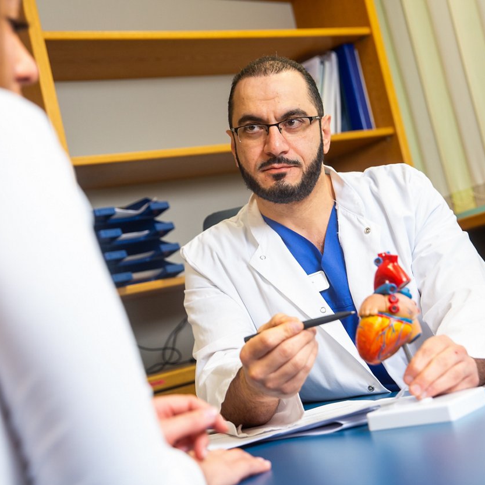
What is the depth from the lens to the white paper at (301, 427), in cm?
108.2
